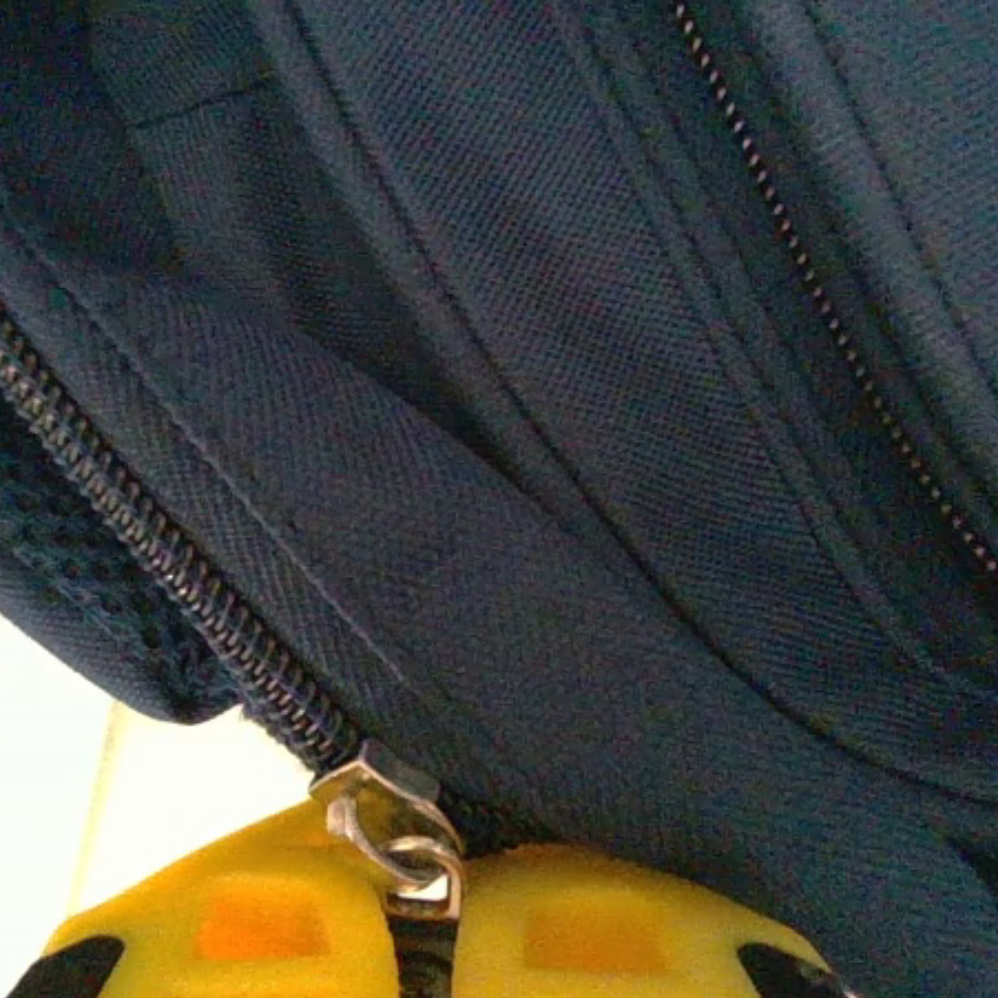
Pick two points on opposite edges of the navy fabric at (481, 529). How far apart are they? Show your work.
Physical size ≈ 6.3 cm
Edges: (298, 652), (807, 314)
Size in pixels = sqrt((807 - 298)^2 + (652 - 314)^2) = 611 px
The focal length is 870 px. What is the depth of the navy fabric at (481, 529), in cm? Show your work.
Depth = focal length * physical size / size in pixels = 870 * 6.3 / 611 = 9.0 cm
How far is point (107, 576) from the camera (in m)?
0.095
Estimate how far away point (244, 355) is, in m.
0.086
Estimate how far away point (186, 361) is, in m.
0.084
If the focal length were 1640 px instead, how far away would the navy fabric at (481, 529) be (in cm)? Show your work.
Depth = focal length * physical size / size in pixels = 1640 * 6.3 / 611 = 16.9 cm
